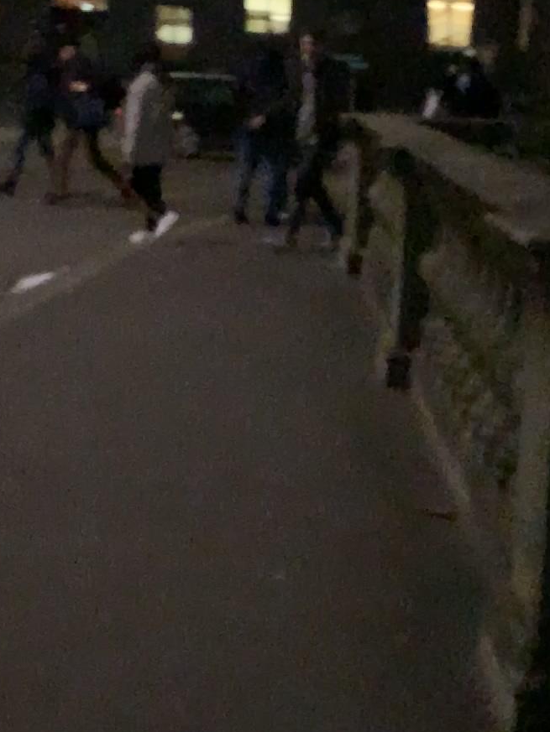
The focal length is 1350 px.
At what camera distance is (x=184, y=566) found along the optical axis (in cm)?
368

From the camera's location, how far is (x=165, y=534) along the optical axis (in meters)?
3.91

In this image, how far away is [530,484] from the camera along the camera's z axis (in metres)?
3.21

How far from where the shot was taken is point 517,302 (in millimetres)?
3792

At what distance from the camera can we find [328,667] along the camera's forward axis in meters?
3.09

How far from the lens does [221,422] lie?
5.00 metres

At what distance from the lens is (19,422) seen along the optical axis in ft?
16.3
